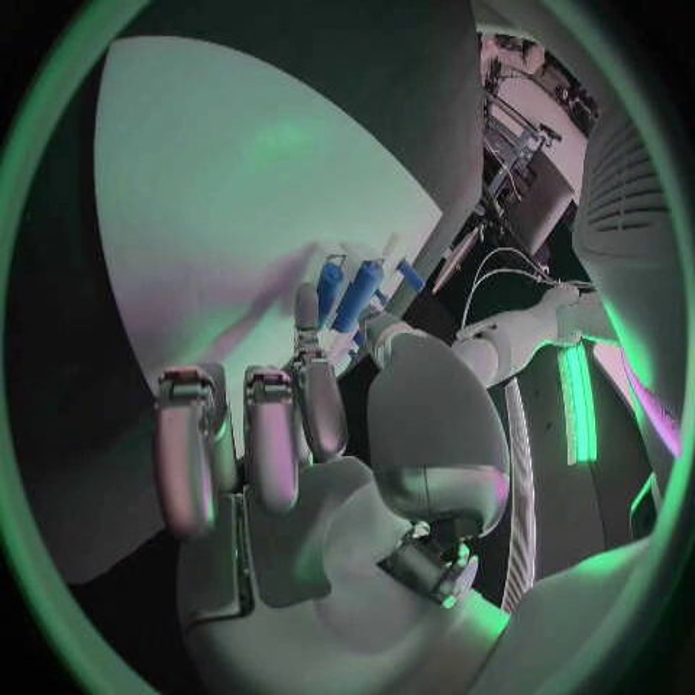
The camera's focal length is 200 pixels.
From where the picture was taken, point x=267, y=325 is about 13.6 centimeters away.
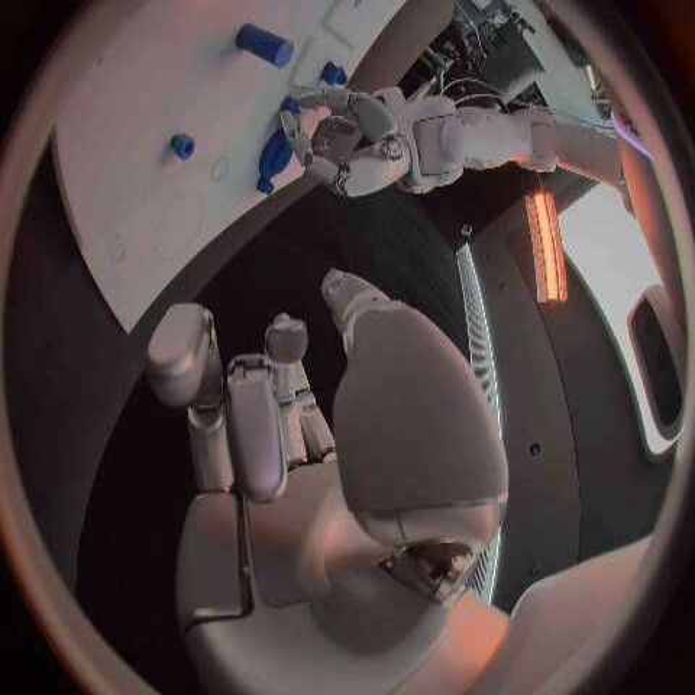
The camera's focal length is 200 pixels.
From where the picture was taken, point x=469, y=271 is about 257.0 centimeters away.
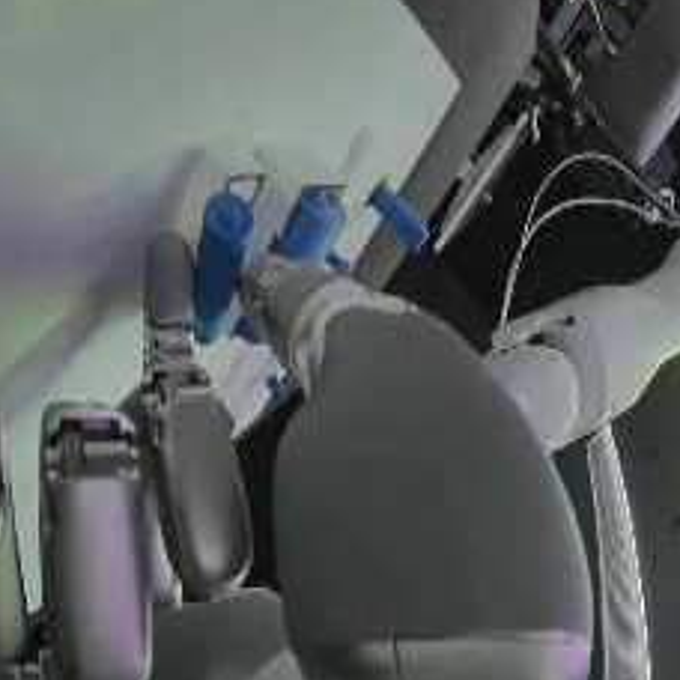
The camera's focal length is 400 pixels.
From where the picture was taken, point x=472, y=90 is about 36.7 centimeters away.
